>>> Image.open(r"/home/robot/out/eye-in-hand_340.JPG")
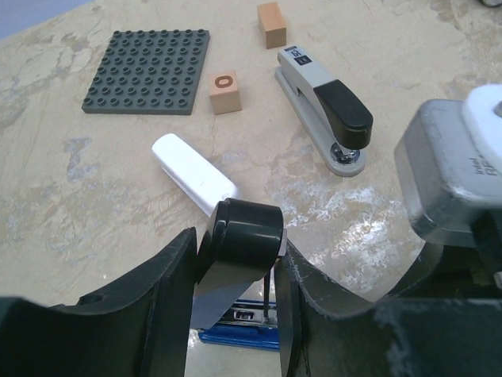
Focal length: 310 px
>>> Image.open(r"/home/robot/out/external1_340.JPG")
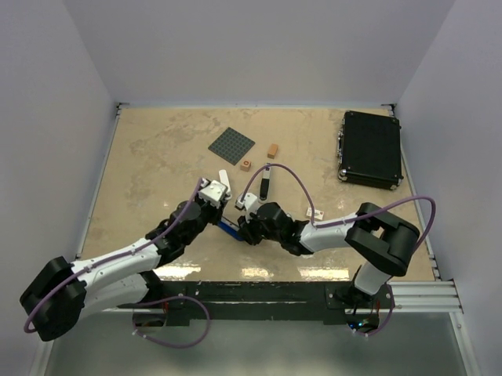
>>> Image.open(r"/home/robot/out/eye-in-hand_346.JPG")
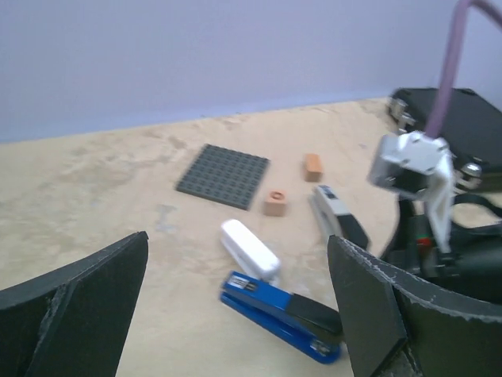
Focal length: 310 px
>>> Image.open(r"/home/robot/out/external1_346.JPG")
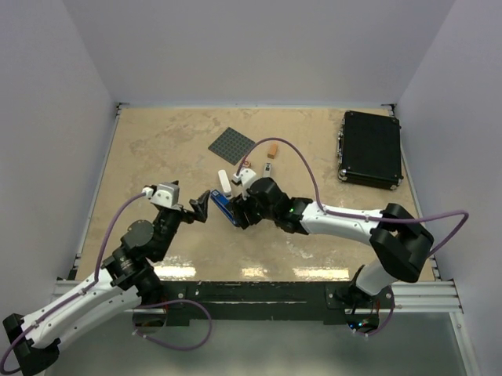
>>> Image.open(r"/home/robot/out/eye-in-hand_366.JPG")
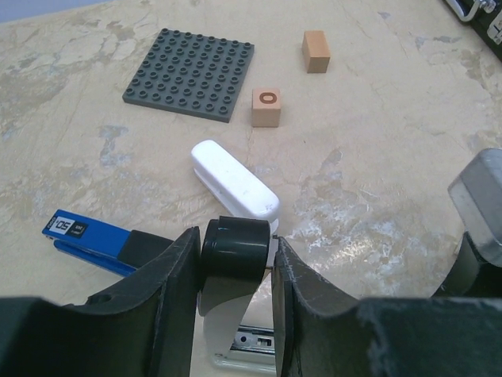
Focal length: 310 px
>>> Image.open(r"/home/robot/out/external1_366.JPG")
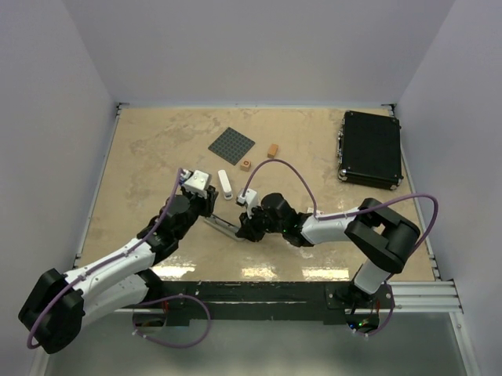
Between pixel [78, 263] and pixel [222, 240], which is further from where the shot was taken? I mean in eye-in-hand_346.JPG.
pixel [222, 240]

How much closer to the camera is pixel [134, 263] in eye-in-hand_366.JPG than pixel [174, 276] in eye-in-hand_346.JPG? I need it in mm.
180mm

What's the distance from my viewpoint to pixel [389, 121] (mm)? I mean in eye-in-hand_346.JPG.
717mm

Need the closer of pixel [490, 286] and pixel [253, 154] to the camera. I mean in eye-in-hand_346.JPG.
pixel [490, 286]

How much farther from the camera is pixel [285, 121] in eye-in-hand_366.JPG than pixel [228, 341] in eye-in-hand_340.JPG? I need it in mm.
128mm

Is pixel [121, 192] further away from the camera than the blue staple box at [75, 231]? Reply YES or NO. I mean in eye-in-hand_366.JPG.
YES

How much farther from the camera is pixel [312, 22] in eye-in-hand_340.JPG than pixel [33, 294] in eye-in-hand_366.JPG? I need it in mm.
126mm

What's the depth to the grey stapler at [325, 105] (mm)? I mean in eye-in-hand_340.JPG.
261mm

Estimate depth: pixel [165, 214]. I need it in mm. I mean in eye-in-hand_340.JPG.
290mm

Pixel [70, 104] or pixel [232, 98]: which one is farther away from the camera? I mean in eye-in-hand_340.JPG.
pixel [70, 104]

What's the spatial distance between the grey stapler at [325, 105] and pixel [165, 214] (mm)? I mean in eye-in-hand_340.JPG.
174mm

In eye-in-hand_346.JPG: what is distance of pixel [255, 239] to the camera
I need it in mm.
397mm

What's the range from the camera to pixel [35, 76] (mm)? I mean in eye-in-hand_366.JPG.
381mm

